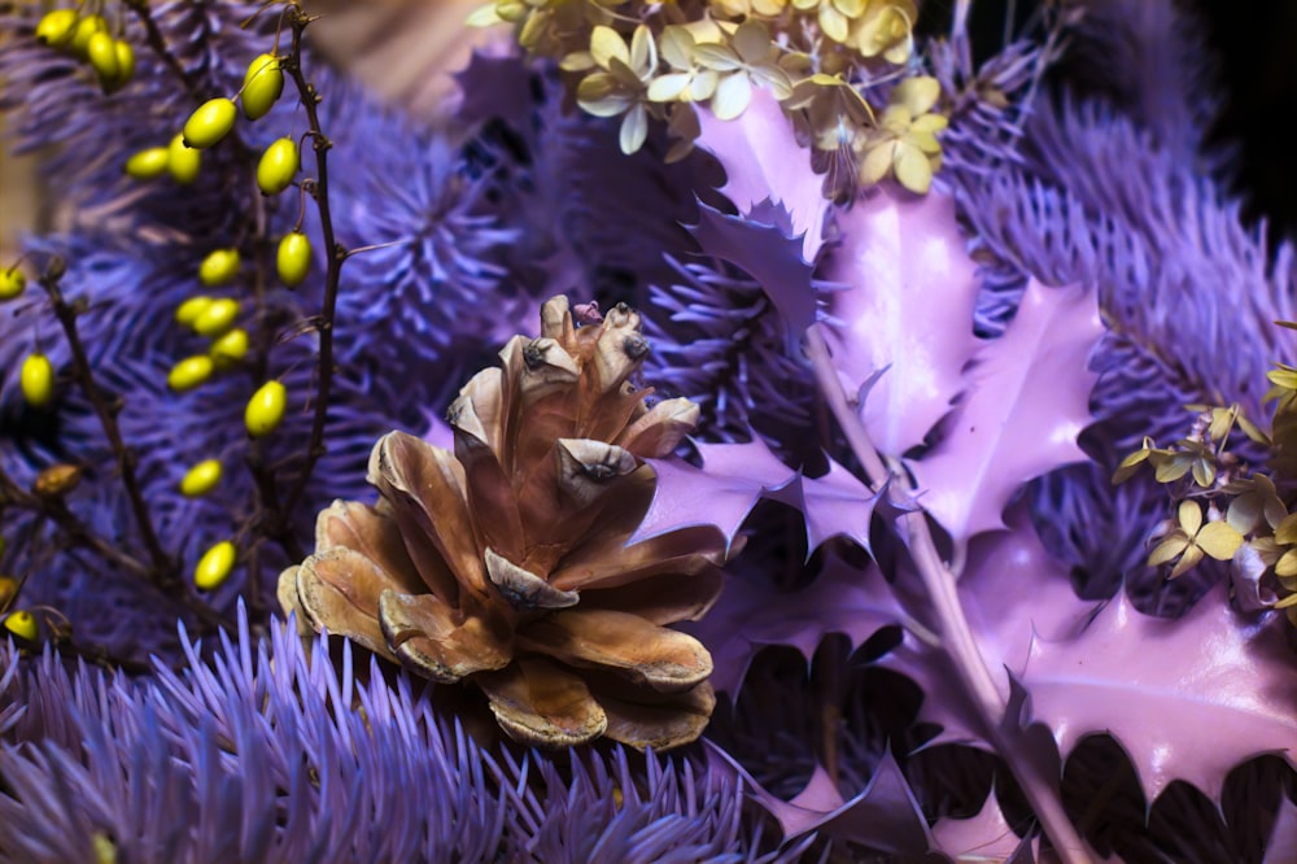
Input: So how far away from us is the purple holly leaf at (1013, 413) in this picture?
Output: 28.3 centimetres
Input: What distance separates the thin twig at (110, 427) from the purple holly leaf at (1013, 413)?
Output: 15.8 centimetres
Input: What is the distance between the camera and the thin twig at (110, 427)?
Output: 30.6 centimetres
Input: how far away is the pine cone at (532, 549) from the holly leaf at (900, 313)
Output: 7.7 centimetres
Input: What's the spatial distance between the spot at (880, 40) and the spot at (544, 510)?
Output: 10.3 centimetres
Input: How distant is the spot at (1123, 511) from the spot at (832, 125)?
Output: 9.6 centimetres
